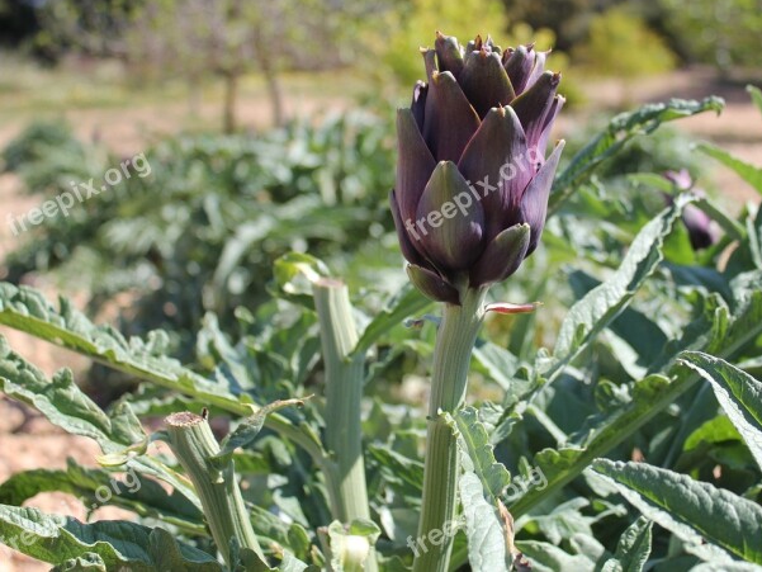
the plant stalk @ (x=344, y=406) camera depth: 706 mm
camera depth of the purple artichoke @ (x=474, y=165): 574 mm
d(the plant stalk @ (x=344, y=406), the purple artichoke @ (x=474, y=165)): 182 mm
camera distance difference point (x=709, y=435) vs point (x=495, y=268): 136 mm
